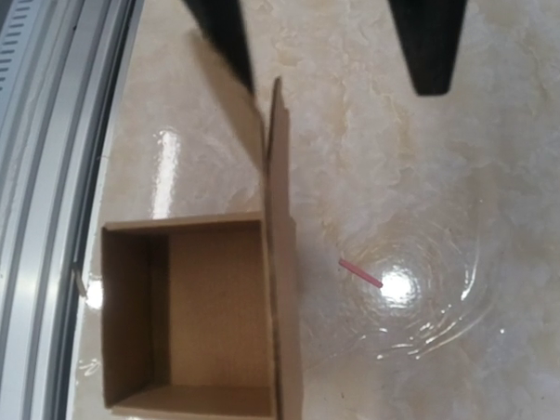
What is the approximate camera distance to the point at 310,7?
40.6cm

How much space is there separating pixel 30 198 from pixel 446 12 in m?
0.36

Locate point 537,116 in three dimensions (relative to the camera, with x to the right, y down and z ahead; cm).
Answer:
(21.2, -7.7, 35.9)

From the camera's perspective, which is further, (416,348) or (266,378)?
(416,348)

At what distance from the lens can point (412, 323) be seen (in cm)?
31.7

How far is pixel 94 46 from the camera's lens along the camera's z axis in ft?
1.35

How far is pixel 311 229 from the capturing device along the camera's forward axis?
1.123 ft

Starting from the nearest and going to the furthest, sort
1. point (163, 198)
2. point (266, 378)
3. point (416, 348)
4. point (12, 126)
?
1. point (266, 378)
2. point (416, 348)
3. point (163, 198)
4. point (12, 126)

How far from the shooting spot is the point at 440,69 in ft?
0.41

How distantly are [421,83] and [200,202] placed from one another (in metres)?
0.25

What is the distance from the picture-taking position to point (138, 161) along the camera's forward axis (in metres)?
0.37

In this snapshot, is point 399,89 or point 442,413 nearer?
point 442,413

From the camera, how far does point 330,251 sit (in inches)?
13.24

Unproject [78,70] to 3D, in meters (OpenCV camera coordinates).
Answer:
(-0.184, -0.127, 0.402)

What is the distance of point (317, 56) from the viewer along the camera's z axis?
38.9 centimetres

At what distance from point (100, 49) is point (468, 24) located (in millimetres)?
335

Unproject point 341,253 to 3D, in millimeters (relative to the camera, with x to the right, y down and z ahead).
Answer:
(44, 31, 335)

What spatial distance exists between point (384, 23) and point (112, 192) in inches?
10.73

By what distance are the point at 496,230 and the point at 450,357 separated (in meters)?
0.10

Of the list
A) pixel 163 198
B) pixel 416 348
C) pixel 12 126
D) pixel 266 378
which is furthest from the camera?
pixel 12 126

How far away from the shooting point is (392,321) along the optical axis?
318 mm

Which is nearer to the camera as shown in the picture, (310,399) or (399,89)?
(310,399)

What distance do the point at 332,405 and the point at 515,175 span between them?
22.0 cm
